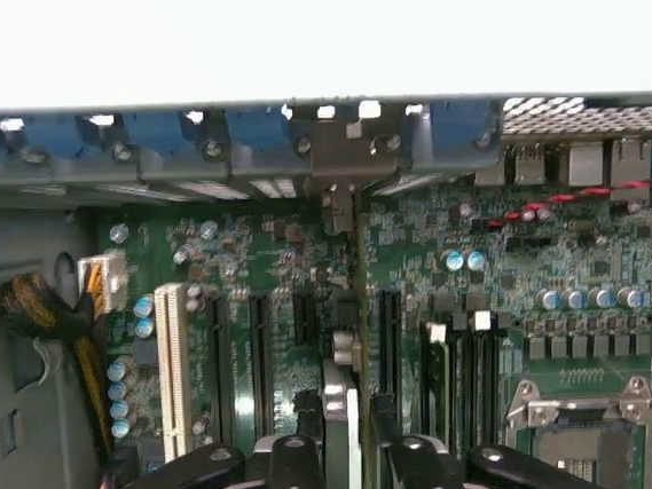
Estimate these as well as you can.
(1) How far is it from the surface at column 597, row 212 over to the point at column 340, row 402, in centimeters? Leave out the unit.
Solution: 15.8
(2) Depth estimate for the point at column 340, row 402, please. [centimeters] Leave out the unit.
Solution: 14.9
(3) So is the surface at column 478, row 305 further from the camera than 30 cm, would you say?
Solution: nope
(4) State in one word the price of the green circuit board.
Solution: Unknown
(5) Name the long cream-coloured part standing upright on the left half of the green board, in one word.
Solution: Slot
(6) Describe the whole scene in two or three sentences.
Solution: The inside of a computer case is seen from above, with a green circuit board full of slots, capacitors and connectors. A metal wall with blue parts runs along the top, and a bundle of dark, yellow and orange wires is at the left. Black gripper parts reach in from the bottom edge.
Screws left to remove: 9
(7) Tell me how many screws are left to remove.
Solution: 9 screws
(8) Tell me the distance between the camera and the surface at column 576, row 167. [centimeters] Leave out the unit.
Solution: 18.8
